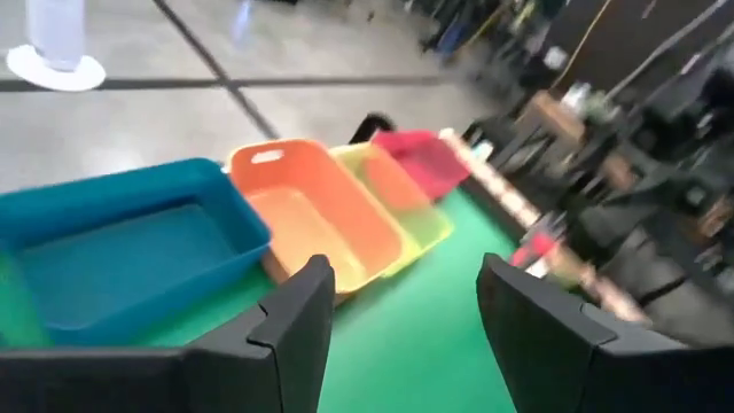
gripper stays still: does the orange tray at column 325, row 218 need to go right to line up with it?
A) No
B) Yes
-> B)
Is the orange tray at column 325, row 218 to the left or right of the blue tray at column 126, row 242 in the image?
A) right
B) left
-> A)
